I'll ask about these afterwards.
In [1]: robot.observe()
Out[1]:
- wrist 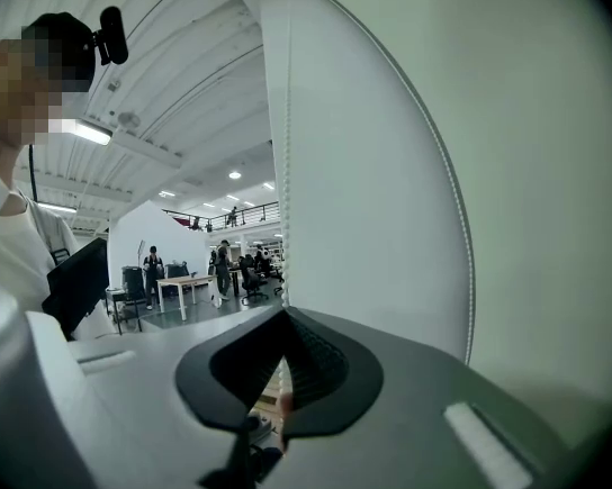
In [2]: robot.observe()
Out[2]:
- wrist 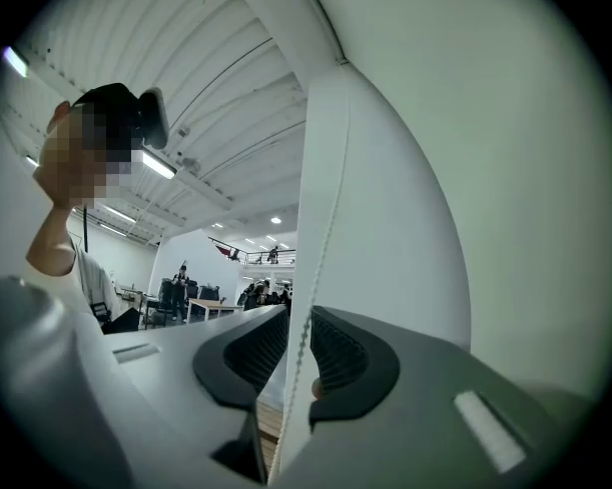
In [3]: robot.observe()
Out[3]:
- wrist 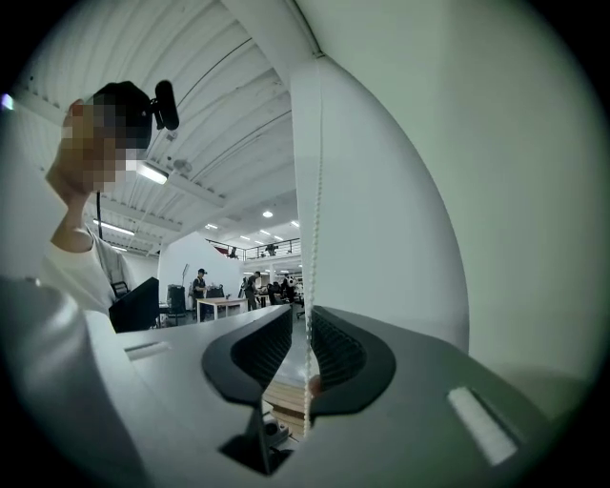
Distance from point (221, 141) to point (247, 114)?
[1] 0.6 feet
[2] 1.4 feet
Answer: [2] 1.4 feet
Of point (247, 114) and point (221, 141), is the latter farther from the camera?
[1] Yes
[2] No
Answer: [1] Yes
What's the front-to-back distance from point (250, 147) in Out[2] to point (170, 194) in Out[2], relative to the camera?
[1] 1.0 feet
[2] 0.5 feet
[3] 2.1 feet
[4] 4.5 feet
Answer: [3] 2.1 feet
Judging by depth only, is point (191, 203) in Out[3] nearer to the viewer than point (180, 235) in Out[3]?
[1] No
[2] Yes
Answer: [2] Yes
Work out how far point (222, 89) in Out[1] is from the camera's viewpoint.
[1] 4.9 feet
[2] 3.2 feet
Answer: [2] 3.2 feet
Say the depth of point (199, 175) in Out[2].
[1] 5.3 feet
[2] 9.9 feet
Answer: [1] 5.3 feet
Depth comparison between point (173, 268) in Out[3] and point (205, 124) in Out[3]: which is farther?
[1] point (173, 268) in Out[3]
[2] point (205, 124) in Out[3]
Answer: [1] point (173, 268) in Out[3]
